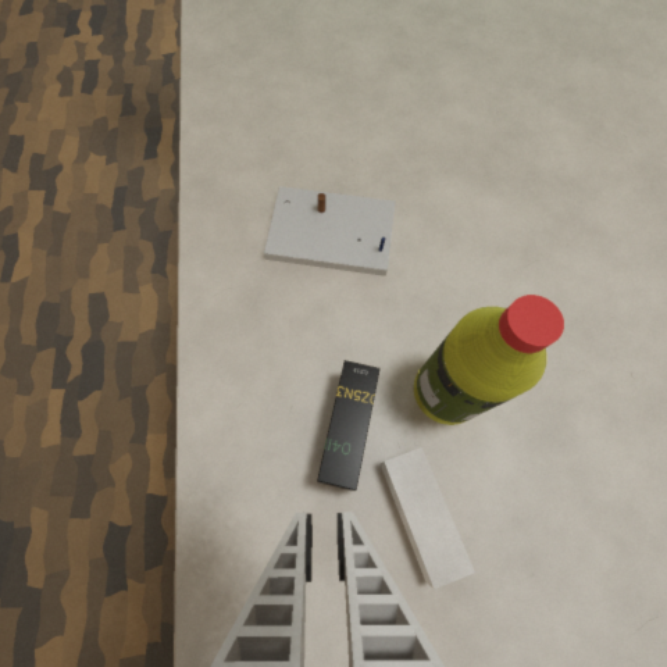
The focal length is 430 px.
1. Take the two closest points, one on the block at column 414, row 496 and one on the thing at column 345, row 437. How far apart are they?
1.9 cm
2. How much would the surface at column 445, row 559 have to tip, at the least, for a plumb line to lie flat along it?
90°
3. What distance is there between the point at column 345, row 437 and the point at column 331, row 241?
19.9 cm
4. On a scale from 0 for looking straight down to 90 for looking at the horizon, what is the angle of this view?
20°
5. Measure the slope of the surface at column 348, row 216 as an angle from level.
0°
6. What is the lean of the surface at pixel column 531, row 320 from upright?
90°
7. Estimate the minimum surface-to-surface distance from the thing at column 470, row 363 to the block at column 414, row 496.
3.1 cm
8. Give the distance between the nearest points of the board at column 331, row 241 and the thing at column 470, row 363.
9.6 cm
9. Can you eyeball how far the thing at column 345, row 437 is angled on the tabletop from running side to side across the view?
77°
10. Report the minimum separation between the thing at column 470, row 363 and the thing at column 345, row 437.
3.6 cm
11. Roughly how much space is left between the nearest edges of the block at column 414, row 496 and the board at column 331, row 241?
17.0 cm
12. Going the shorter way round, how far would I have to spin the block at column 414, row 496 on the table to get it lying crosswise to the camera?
70°
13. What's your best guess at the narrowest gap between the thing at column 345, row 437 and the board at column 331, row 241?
10.7 cm
